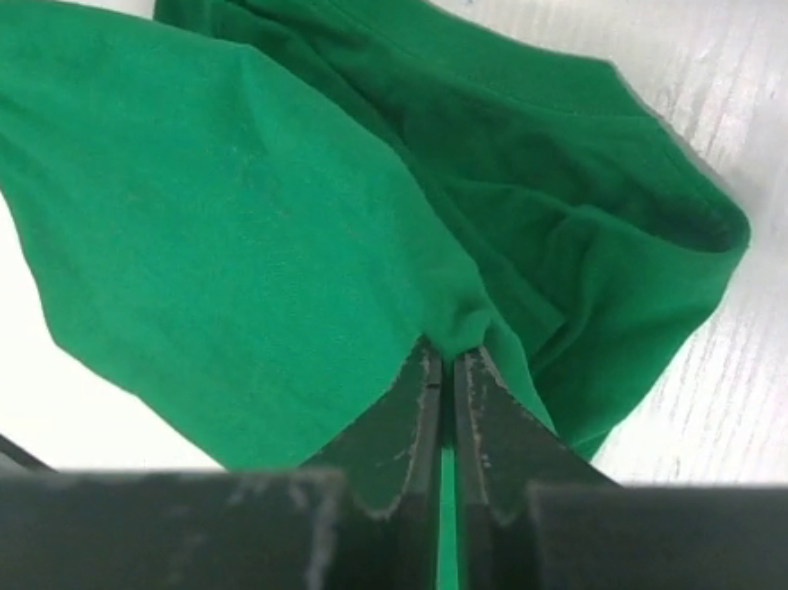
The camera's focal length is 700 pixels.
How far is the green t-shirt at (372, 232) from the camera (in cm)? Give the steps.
Real size: about 22.9 cm
Edges: (54, 2), (624, 415)
Size in the image = sqrt((624 - 54)^2 + (415 - 2)^2) = 704 px
Distance from the camera = focal length * real size / size in the image = 700 * 22.9 / 704 = 22.8 cm
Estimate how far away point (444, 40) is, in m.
0.254
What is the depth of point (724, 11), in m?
0.217
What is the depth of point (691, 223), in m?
0.223
